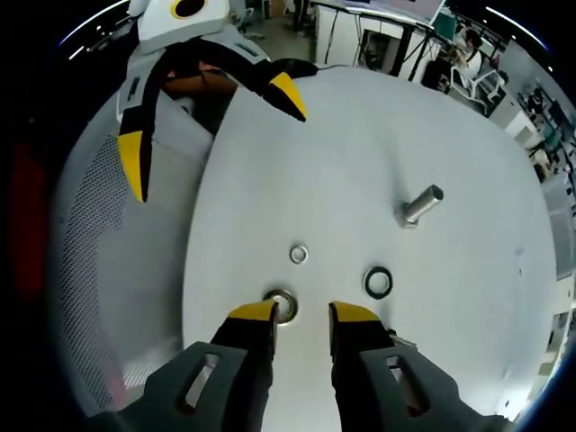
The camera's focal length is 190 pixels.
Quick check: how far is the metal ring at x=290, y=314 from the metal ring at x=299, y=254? 0.062 m
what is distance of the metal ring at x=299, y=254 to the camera 0.191 m
